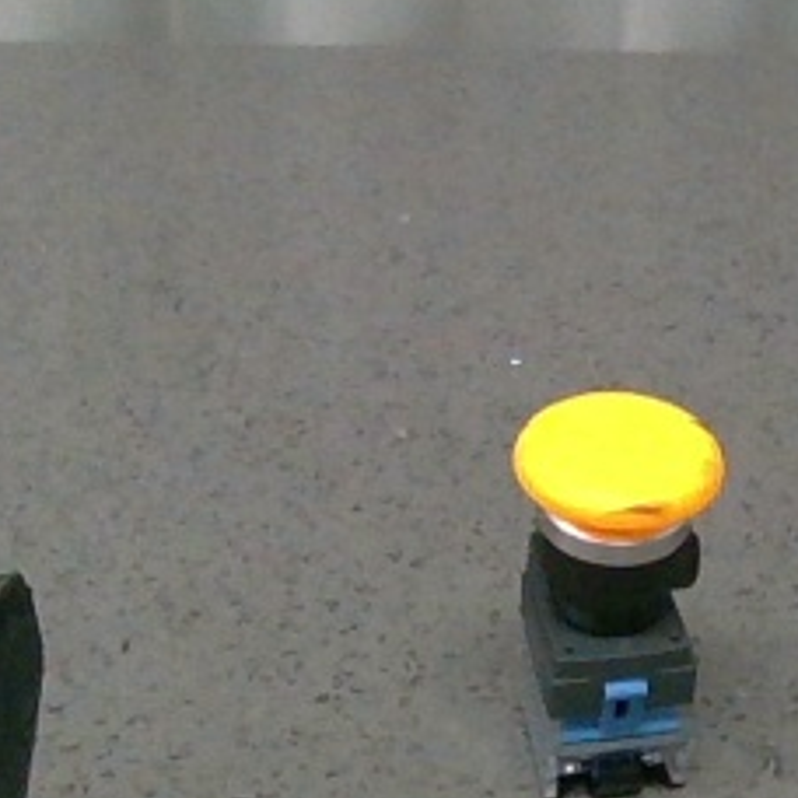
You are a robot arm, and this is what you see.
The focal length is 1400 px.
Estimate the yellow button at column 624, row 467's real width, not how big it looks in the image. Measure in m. 0.037 meters
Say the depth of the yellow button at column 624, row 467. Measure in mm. It's 252 millimeters away.
